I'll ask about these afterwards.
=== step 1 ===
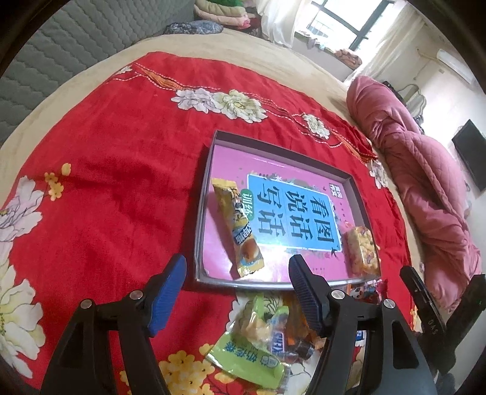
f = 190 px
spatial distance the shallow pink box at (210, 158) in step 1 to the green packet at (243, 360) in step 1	249 millimeters
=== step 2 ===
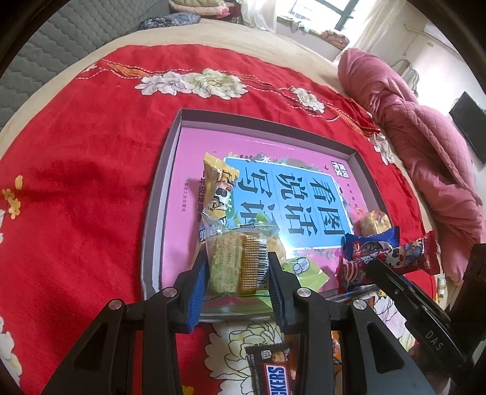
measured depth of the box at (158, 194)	149 millimeters
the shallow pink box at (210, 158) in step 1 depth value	247 millimeters
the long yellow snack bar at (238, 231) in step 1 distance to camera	202 millimeters
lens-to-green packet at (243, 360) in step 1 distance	144 millimeters
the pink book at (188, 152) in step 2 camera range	206 millimeters
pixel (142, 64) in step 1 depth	338 millimeters
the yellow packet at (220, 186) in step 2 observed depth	150 millimeters
